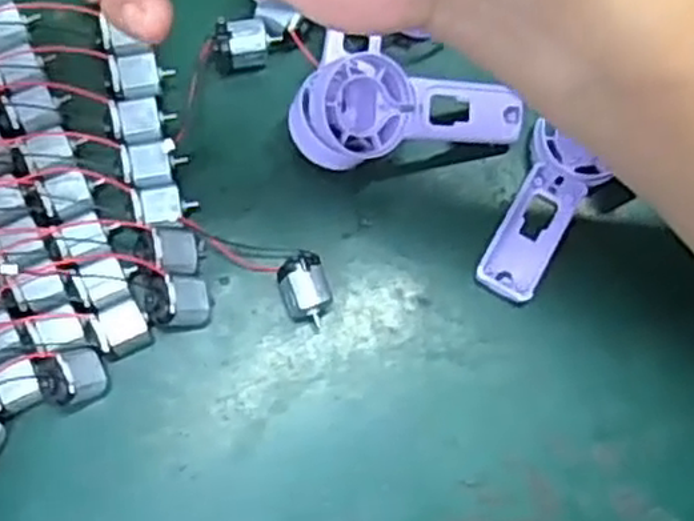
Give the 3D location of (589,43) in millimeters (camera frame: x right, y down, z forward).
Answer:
(64, -57, 242)

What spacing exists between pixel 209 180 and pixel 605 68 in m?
0.182

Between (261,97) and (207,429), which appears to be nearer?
(207,429)

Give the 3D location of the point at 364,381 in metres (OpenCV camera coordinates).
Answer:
(0.007, 0.050, 0.364)

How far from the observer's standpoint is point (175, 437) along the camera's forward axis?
0.355m

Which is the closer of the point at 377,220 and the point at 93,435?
the point at 93,435

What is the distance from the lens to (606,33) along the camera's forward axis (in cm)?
23.8

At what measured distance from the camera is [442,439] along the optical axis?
362 millimetres

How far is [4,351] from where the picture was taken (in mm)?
342

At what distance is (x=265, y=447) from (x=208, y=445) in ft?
0.076

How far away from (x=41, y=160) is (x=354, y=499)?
7.34 inches

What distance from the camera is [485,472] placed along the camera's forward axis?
0.360 meters

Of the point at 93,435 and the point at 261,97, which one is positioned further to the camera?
the point at 261,97

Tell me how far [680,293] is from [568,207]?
58mm

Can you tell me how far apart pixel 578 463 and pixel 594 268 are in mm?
80

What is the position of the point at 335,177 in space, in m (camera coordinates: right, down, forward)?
(-0.005, -0.036, 0.391)

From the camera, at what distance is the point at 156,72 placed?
1.235 feet

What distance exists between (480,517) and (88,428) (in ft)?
0.526

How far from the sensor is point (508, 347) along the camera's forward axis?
370 mm

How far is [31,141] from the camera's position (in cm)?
36.2

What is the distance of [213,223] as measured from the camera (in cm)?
37.2
